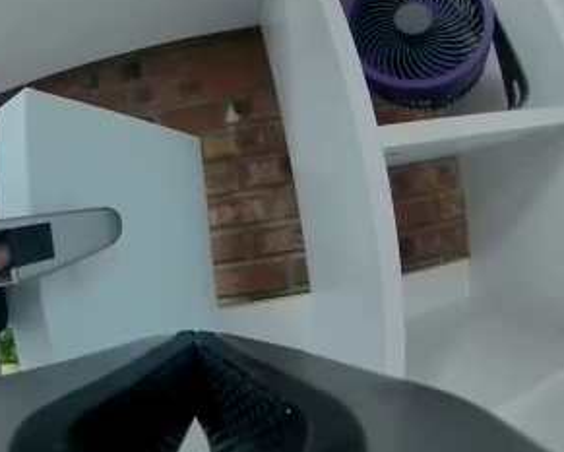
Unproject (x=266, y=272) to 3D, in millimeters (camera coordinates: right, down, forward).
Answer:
(-25, 81, 514)

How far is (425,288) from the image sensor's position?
0.468 meters

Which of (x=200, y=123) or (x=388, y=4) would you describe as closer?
(x=388, y=4)

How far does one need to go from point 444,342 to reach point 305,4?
0.435 meters

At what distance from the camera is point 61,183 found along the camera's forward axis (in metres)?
0.153

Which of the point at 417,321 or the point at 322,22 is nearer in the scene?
the point at 322,22

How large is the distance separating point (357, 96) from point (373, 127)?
0.023 m

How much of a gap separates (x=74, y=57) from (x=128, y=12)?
13.8 centimetres

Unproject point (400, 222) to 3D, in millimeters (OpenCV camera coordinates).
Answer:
(219, -5, 554)

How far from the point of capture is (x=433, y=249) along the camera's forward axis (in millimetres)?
569

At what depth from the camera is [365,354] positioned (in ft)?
0.798

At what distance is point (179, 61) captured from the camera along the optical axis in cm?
46.4

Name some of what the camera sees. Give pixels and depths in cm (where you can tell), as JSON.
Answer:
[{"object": "purple fan", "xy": [423, 28], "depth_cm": 24.6}, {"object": "board", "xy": [138, 270]}]

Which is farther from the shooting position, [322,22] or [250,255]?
[250,255]

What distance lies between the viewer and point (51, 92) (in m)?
0.419

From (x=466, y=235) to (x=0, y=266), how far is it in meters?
0.697

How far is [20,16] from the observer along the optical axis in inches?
8.33

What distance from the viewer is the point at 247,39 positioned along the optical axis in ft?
1.580
